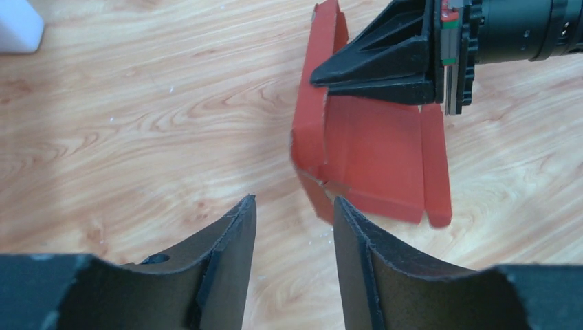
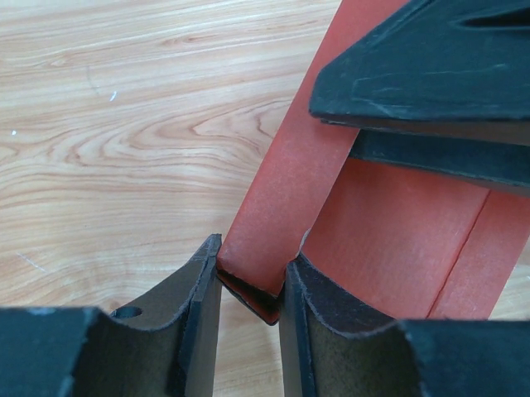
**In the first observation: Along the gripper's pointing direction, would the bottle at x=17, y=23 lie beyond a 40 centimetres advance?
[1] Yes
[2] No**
[2] No

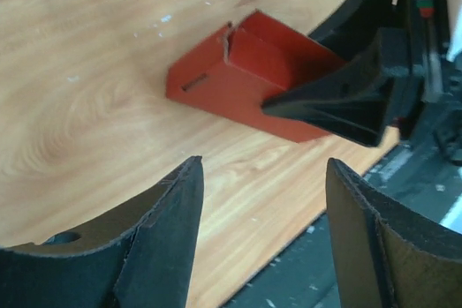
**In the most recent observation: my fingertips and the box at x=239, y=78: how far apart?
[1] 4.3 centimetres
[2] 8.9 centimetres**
[2] 8.9 centimetres

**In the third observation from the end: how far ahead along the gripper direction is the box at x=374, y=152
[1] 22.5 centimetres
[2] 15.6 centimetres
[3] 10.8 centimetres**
[3] 10.8 centimetres

